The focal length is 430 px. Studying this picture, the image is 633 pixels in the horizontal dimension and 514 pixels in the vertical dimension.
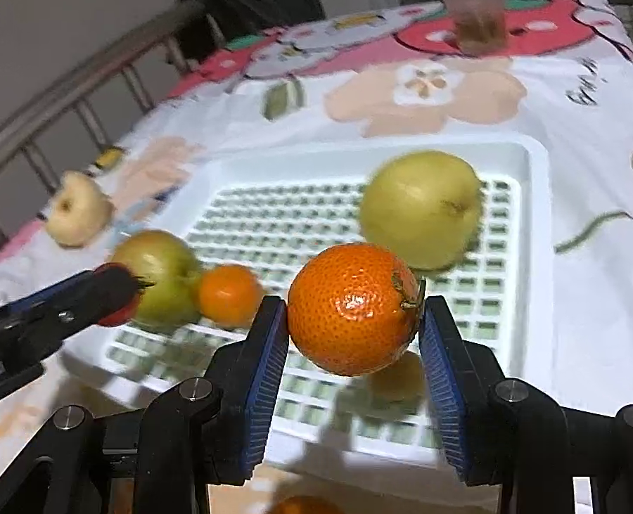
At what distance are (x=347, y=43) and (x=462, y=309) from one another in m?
0.576

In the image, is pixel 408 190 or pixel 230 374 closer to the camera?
pixel 230 374

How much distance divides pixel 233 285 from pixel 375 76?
31.9cm

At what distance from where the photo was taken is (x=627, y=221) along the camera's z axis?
21.6 centimetres

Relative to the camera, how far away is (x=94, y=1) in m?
1.521

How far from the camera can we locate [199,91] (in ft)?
2.327

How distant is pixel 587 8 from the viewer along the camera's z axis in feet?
1.627

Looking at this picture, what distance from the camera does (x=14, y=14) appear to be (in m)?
1.224

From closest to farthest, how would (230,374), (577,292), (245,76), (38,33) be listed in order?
(230,374)
(577,292)
(245,76)
(38,33)

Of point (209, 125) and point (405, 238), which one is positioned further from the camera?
point (209, 125)

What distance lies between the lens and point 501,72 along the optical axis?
1.271ft

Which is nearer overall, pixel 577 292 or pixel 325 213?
pixel 577 292

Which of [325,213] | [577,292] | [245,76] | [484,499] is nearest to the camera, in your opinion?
[484,499]

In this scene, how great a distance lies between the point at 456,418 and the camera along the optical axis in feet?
0.243

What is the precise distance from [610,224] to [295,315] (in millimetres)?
216

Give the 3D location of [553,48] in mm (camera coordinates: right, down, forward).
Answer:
(296, -254, 434)

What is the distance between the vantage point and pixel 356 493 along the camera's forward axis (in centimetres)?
18.9

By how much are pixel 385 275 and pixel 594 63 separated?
1.453 feet

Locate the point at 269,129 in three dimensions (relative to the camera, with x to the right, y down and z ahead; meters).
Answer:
(-0.056, -0.145, 0.477)

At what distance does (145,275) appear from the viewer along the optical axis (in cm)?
26.2

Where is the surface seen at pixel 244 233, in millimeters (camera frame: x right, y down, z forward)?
(-59, -19, 349)

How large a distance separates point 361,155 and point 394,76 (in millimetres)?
173

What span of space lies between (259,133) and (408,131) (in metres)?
0.175
